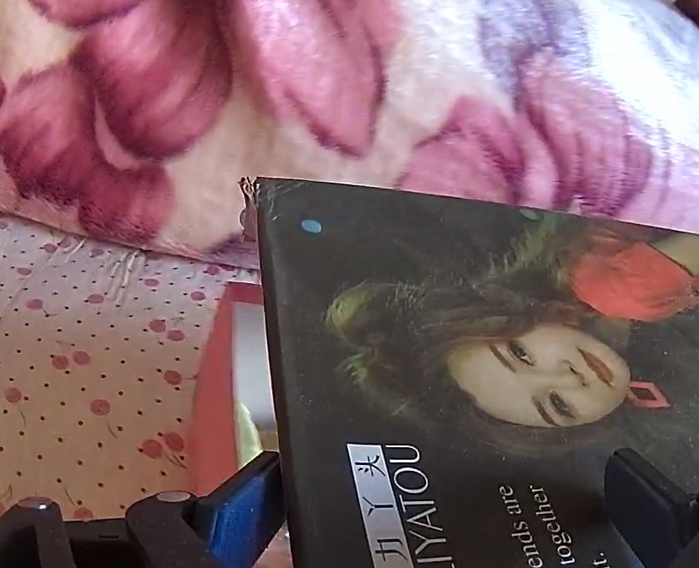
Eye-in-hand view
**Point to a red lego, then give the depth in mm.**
I don't see any red lego in this image.

**dark box visible? Reply YES or NO.**
YES

**What is the distance between the camera and point (240,500)? (in mm) Reply in plain English.**
About 109 millimeters.

